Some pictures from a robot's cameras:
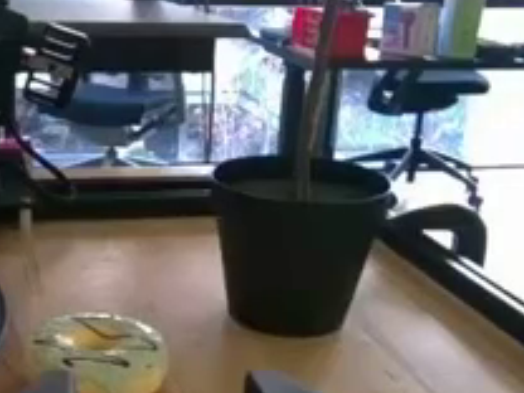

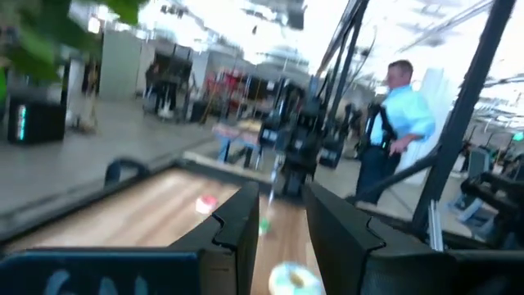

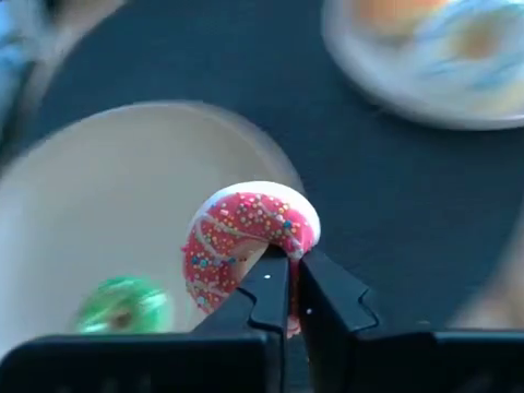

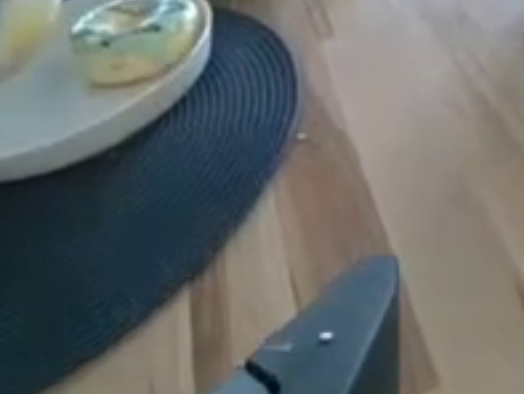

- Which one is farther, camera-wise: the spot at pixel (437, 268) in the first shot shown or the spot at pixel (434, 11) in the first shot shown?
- the spot at pixel (434, 11) in the first shot shown
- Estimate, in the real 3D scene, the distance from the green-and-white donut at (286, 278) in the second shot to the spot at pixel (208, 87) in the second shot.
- ~460.5 centimetres
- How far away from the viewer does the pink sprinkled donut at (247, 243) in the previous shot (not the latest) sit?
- ~10.1 centimetres
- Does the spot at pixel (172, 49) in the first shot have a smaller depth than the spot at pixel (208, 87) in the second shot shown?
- yes
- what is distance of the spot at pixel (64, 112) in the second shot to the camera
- ~300.7 centimetres
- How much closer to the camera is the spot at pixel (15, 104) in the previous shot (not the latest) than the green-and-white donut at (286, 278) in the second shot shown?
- 10.0 centimetres
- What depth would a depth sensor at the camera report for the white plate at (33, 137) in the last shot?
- ~52.4 centimetres
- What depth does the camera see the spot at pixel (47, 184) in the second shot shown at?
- ~214.9 centimetres
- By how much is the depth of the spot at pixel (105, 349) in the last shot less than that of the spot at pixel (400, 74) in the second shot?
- 167.5 centimetres
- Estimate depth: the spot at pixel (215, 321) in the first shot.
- ~56.7 centimetres
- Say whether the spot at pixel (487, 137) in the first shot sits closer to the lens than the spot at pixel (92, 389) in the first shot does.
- no
